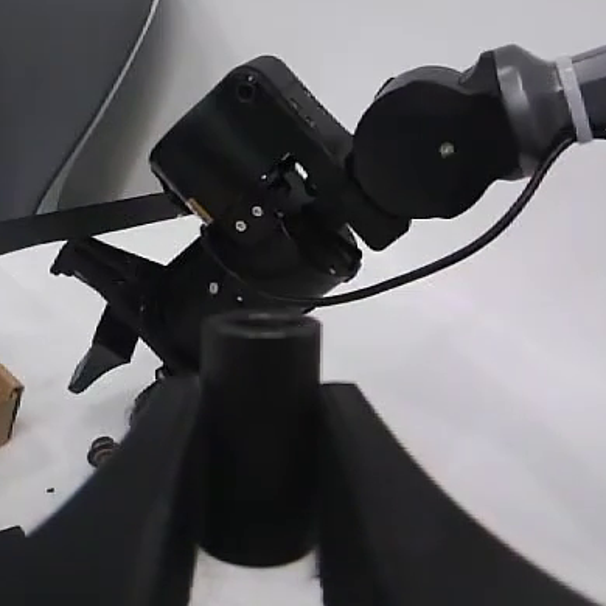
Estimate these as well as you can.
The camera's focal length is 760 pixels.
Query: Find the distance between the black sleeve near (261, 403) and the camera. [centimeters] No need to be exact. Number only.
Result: 9
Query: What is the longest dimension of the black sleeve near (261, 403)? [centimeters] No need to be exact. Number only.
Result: 3
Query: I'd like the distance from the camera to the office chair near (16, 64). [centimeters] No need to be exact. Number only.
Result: 105
